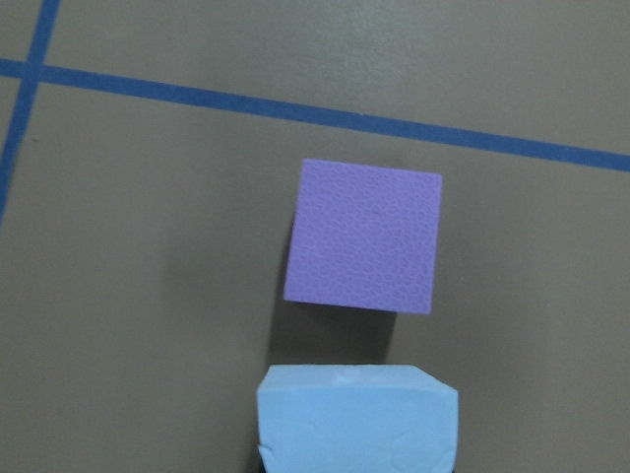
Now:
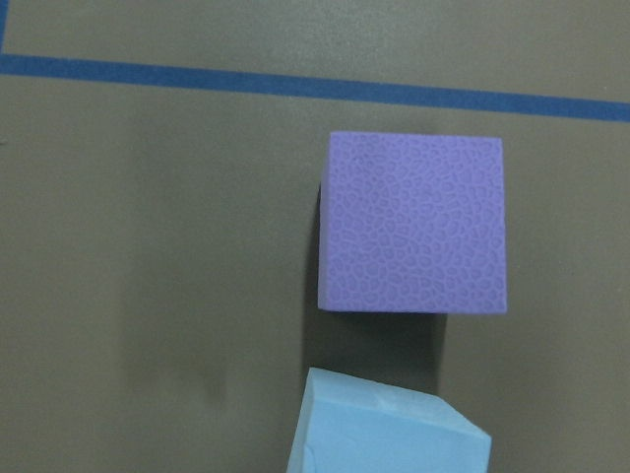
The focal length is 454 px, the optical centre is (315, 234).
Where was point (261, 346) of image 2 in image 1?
[238, 327]
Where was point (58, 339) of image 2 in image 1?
[71, 306]
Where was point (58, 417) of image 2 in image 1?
[65, 370]
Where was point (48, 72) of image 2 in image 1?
[82, 83]
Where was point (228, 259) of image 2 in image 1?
[217, 252]
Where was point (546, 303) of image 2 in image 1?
[485, 313]
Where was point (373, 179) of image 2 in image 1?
[333, 199]
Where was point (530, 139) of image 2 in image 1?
[484, 172]
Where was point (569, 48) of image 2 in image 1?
[527, 96]
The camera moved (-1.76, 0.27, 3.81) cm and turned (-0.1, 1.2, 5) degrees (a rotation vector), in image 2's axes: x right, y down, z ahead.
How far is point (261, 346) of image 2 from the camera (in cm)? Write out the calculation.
Same point in image 1: (238, 327)
Lens distortion: small
With the camera's turn undone = (238, 327) rotated by (0.1, -1.2, -5) degrees = (237, 333)
Shift in x = 237 − 261 = -24 px
Pixels from centre = 237 − 315 = -78 px
Depth = (focal length × move right − pixels from centre × move ahead) / shift = (454 × (-1.76) − (-78) × 3.81) / (-24) = (-799.04 − (-297.18)) / (-24) = -501.86 / (-24) = 20.9 cm
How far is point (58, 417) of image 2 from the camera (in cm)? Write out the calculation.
Same point in image 1: (65, 370)
Lens distortion: small
With the camera's turn undone = (65, 370) rotated by (0.1, -1.2, -5) degrees = (66, 393)
Shift in y = 393 − 417 = -24 px
Pixels from centre = 393 − 234 = 159 px
Depth = (focal length × move down − pixels from centre × move ahead) / shift = (454 × 0.27 − 159 × 3.81) / (-24) = (122.58 − 605.79) / (-24) = -483.21 / (-24) = 20.1 cm
